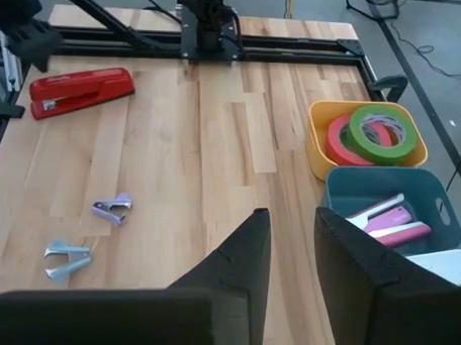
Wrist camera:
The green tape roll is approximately 0.118m in width.
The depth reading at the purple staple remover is 0.509m.
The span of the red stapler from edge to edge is 0.062m.
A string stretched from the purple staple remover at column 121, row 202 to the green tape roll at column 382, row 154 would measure 0.431m.
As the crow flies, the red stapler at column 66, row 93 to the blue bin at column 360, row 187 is 0.549m.
